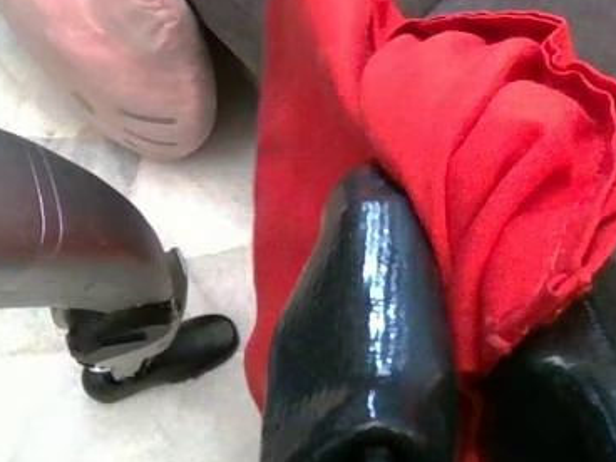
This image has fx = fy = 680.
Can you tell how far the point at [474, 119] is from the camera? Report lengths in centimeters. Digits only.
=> 6.7
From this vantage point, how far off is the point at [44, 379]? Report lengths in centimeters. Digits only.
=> 84.7
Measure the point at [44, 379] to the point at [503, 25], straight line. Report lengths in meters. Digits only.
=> 0.856
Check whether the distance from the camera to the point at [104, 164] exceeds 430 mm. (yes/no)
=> Yes.
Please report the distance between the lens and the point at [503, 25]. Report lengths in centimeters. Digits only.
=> 9.1
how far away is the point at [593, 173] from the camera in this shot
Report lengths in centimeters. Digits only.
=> 6.4
